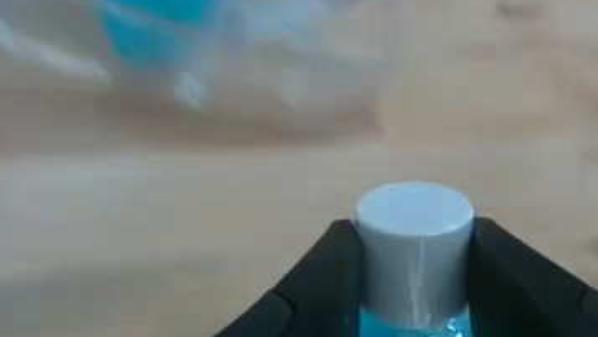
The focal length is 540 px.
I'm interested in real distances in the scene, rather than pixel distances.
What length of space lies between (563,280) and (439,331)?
1.22 inches

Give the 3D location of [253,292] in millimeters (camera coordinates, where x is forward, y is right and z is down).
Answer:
(241, -19, 53)

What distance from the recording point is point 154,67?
0.238 meters

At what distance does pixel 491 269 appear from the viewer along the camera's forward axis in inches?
3.25

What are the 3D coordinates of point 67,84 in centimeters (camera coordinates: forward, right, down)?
(22.5, -9.1, -3.4)

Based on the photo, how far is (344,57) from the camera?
275 millimetres

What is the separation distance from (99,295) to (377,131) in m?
0.146

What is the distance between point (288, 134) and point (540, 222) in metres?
0.165

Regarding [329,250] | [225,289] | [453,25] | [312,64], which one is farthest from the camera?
[453,25]

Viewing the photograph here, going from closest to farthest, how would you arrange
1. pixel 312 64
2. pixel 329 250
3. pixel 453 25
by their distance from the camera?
pixel 329 250, pixel 312 64, pixel 453 25

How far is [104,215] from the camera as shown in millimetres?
224

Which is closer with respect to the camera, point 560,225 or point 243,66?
point 243,66

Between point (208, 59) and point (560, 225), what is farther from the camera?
point (560, 225)

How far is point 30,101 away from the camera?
0.219 m

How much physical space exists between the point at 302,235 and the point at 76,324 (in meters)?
0.096

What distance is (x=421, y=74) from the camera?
292 millimetres

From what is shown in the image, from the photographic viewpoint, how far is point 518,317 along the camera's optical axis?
7.3 cm

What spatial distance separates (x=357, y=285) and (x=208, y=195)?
0.160m

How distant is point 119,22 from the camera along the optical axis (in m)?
0.235

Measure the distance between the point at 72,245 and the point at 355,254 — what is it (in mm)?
160

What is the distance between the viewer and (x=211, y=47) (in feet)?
0.815

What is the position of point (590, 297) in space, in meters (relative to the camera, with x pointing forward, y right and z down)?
(0.069, 0.039, 0.017)

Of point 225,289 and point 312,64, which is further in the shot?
point 312,64
